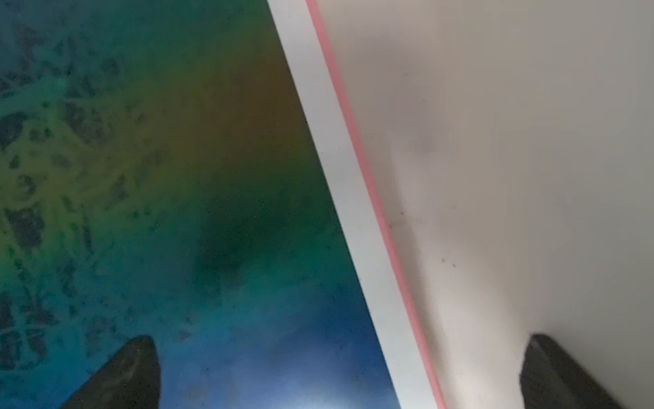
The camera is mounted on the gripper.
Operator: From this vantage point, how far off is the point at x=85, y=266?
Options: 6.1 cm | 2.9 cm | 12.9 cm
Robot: 12.9 cm
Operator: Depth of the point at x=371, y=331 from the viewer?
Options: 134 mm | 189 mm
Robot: 134 mm
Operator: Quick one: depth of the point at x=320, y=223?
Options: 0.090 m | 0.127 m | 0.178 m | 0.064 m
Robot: 0.127 m
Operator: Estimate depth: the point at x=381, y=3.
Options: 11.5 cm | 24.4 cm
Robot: 11.5 cm
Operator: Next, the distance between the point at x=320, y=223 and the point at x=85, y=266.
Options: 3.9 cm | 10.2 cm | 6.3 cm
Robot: 6.3 cm
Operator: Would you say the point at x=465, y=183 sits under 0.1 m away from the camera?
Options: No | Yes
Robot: No
